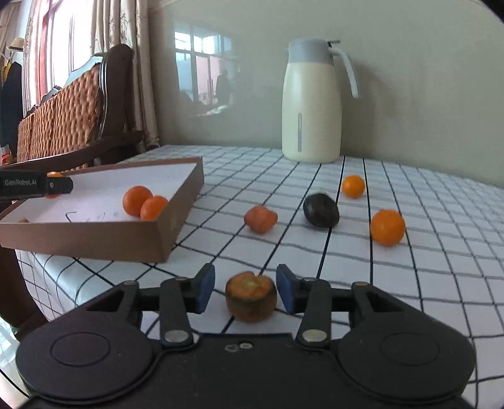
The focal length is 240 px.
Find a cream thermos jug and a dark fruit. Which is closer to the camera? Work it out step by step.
Cream thermos jug: pixel (312, 95), depth ≈ 41.4 cm
Dark fruit: pixel (319, 208), depth ≈ 24.7 cm
Depths: 24.7 < 41.4
Answer: dark fruit
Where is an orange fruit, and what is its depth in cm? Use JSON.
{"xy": [387, 223], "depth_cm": 20.3}
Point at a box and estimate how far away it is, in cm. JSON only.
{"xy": [86, 223], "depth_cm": 19.2}
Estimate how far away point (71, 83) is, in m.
0.67
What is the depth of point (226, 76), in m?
0.60
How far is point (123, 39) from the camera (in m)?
0.60
